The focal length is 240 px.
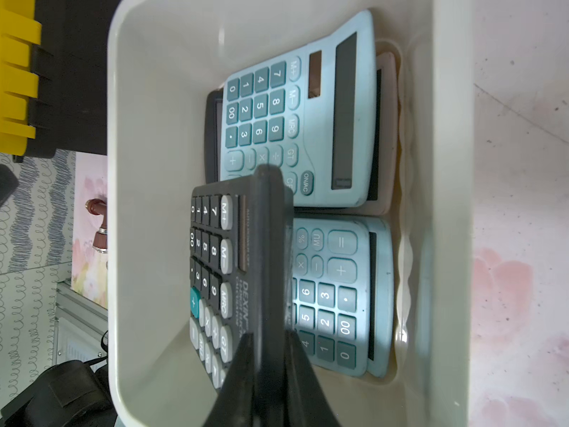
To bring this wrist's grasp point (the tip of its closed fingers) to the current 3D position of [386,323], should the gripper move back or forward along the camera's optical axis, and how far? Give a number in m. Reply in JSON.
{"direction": "forward", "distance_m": 0.090}

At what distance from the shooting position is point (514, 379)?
202 millimetres

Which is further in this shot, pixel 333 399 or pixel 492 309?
pixel 492 309

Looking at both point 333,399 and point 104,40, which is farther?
point 104,40

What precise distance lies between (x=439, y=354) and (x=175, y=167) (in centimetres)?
21.8

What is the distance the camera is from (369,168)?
6.00 inches

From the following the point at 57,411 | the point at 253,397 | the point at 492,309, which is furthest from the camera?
the point at 57,411

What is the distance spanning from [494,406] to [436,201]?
218mm

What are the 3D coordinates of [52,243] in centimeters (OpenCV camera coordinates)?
(-49.2, 5.9, 47.0)

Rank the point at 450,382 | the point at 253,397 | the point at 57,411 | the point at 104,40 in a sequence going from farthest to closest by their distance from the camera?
the point at 104,40 > the point at 57,411 > the point at 450,382 > the point at 253,397

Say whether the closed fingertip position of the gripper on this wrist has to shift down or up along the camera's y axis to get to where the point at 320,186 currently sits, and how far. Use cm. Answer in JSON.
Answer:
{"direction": "up", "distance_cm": 6.7}

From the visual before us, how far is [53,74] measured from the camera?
264 mm

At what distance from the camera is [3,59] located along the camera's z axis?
0.748 ft

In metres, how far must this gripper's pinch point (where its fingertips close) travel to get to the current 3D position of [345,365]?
0.131

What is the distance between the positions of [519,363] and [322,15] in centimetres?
28.3

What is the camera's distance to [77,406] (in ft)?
0.827

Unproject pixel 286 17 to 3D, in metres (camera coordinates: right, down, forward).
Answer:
(0.000, -0.131, 0.169)

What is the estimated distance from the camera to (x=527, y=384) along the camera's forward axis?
0.653 feet

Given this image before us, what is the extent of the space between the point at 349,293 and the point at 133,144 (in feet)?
0.661

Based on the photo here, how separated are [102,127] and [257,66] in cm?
28.0

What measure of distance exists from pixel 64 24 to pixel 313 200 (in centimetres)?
36.3

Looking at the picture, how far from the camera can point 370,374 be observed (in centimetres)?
19.3

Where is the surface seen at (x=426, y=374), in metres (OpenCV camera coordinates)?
(0.053, 0.056, 0.096)

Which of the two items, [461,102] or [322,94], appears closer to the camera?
[461,102]

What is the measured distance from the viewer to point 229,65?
0.220 meters

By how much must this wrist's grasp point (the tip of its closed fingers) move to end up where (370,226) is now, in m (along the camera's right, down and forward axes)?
(0.072, -0.039, 0.096)

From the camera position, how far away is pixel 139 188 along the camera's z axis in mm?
184
